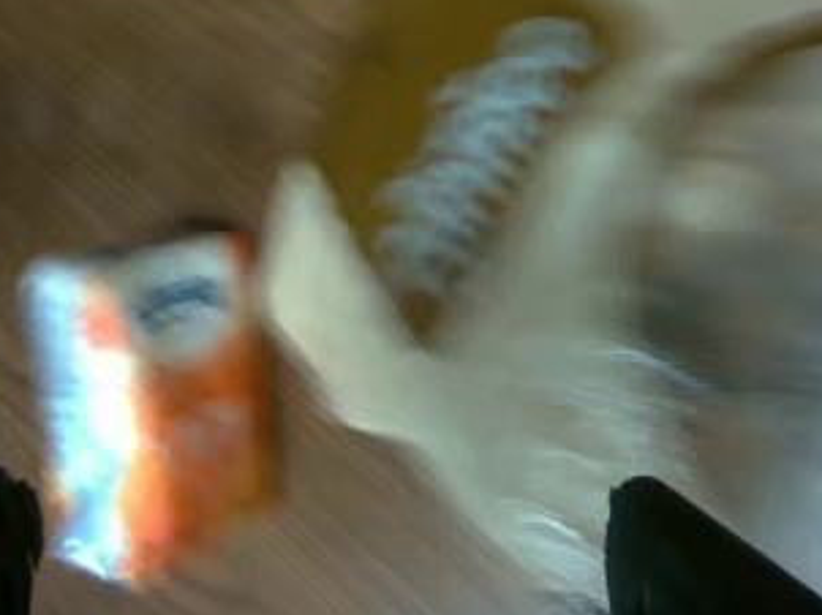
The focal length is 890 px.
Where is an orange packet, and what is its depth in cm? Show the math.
Location: (145, 333)
Edge pixels: (138, 249), (169, 568)
Size in the image = sqrt((169 - 138)^2 + (568 - 249)^2) = 321 px
Actual size ≈ 7.4 cm
Distance = focal length * actual size / size in the image = 890 * 7.4 / 321 = 20.5 cm
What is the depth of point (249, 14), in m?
0.216
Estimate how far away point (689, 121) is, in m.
0.159
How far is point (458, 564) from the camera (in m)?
0.203
